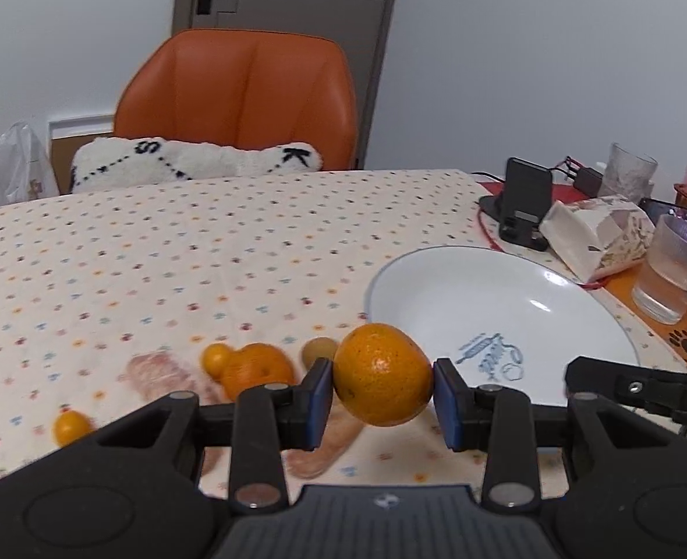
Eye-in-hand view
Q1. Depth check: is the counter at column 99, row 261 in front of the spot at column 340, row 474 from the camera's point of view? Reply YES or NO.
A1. NO

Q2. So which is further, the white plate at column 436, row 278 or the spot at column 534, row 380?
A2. white plate at column 436, row 278

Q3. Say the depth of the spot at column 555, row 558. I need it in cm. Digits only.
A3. 4.3

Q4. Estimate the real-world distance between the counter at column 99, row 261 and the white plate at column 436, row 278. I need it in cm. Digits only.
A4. 29.3

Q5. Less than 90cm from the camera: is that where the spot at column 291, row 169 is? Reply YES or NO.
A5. YES

